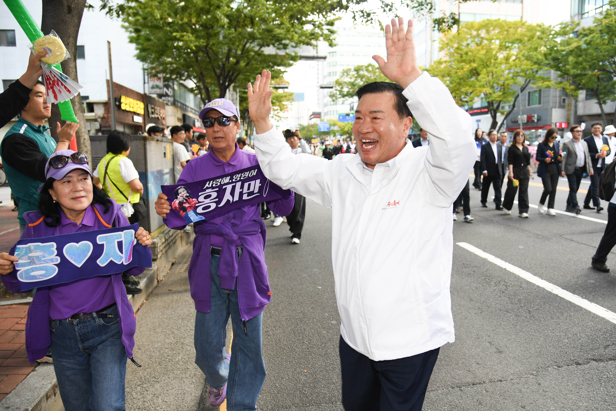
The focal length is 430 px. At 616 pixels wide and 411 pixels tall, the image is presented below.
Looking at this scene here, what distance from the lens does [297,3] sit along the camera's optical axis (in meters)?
11.9

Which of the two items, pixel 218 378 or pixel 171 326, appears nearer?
pixel 218 378

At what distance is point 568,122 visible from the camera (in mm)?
37875

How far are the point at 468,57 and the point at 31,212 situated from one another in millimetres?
32466

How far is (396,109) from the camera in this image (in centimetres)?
193

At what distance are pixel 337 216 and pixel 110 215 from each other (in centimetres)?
137

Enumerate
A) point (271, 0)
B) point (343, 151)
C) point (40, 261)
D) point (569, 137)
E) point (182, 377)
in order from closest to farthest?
point (40, 261)
point (182, 377)
point (569, 137)
point (271, 0)
point (343, 151)

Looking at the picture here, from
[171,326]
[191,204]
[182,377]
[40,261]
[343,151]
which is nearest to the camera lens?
[40,261]

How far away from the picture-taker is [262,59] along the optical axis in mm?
16984

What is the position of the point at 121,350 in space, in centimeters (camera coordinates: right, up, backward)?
(-105, -82, -240)

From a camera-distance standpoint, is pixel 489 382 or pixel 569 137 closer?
pixel 489 382

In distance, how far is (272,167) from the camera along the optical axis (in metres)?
2.20

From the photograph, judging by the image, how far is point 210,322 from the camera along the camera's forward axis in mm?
2848

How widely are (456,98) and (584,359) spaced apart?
33.1 m

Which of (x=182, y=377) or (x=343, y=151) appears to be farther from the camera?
(x=343, y=151)

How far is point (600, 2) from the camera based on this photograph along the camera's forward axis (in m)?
32.8

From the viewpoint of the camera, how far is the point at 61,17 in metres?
4.79

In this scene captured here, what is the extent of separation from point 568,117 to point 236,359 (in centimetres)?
4312

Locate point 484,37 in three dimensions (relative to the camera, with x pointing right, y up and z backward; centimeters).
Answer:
(1228, 1170, -2966)

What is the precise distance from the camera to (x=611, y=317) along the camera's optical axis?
4289mm

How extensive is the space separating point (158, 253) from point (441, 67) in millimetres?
35113

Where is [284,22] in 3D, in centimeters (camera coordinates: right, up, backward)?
(-72, 570, -1330)

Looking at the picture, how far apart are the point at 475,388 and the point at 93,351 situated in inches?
102
